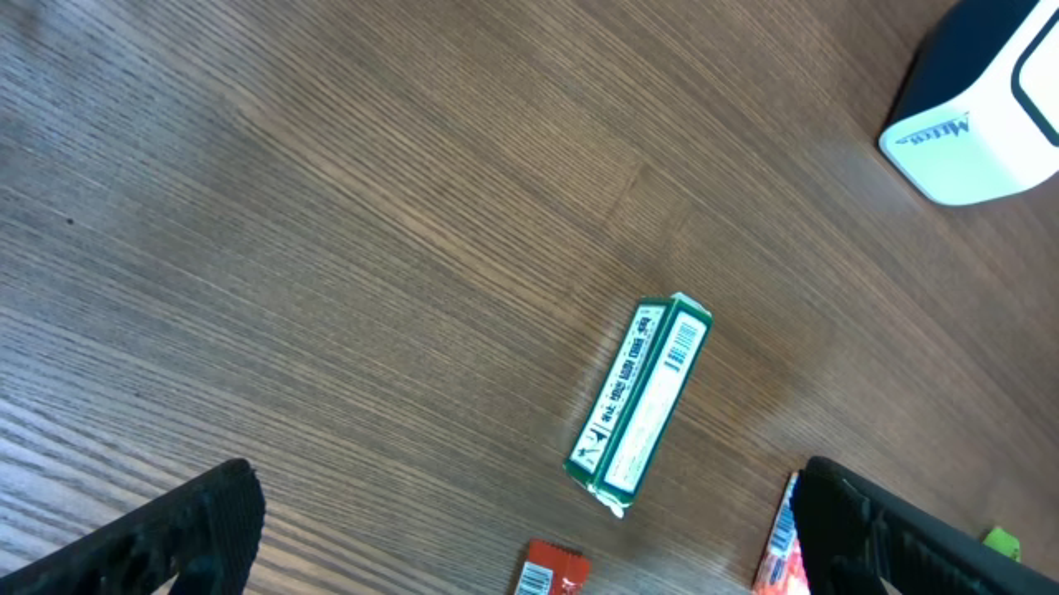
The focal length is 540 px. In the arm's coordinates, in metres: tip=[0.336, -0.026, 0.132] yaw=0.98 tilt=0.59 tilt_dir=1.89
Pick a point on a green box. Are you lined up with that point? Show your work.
Green box: at (613, 453)
Going straight down, the gripper lands at: (398, 375)
Error right in the image ≈ 0.088 m
Error up in the image ≈ -0.034 m
Image right, in the arm's axes = (cos(yaw), sin(yaw)) = (cos(0.98), sin(0.98)) = (0.557, 0.830)
Image up, in the arm's axes = (-sin(yaw), cos(yaw)) = (-0.830, 0.557)
Move = error right * image right + error up * image up = 0.088 * (0.557, 0.830) + (-0.034) * (-0.830, 0.557) = (0.077, 0.054) m
New position = tip + move = (0.336, -0.026) + (0.077, 0.054) = (0.413, 0.028) m
Distance to move = sqrt(0.077^2 + 0.054^2) = 0.094 m
Lined up (within 0.02 m)? 0.094 >= 0.02, so no
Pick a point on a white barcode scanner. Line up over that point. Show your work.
White barcode scanner: at (968, 139)
Going straight down, the gripper lands at: (398, 375)
Error right in the image ≈ 0.315 m
Error up in the image ≈ 0.128 m
Image right, in the arm's axes = (cos(yaw), sin(yaw)) = (cos(0.98), sin(0.98)) = (0.557, 0.830)
Image up, in the arm's axes = (-sin(yaw), cos(yaw)) = (-0.830, 0.557)
Move = error right * image right + error up * image up = 0.315 * (0.557, 0.830) + 0.128 * (-0.830, 0.557) = (0.069, 0.333) m
New position = tip + move = (0.336, -0.026) + (0.069, 0.333) = (0.405, 0.307) m
Distance to move = sqrt(0.069^2 + 0.333^2) = 0.340 m
Lined up to begin with (within 0.02 m)? 0.340 >= 0.02, so no
